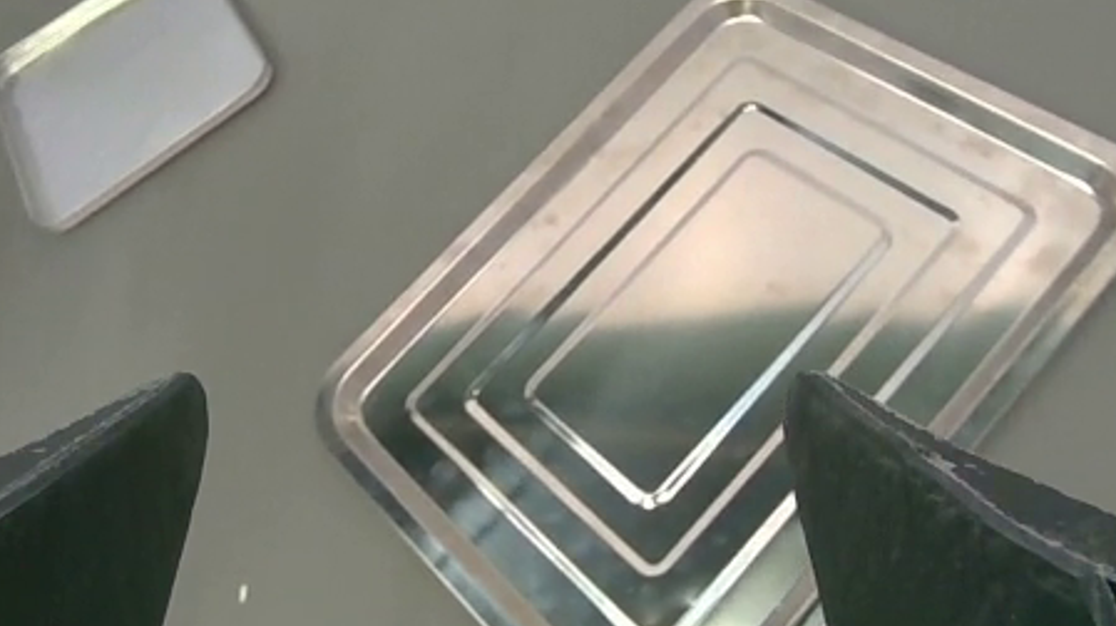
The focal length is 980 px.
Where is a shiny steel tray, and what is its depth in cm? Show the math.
Pixel: (791, 195)
Opposite edges: (481, 617), (937, 63)
Span in the image = √((937 − 481)² + (617 − 63)²) = 718 px
Actual span ≈ 34.7 cm
Distance from the camera = focal length × actual span ÷ span in the image = 980 × 34.7 ÷ 718 = 47.4 cm
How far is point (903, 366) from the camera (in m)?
0.428
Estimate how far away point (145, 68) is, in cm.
68.1
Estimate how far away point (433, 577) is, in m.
0.448
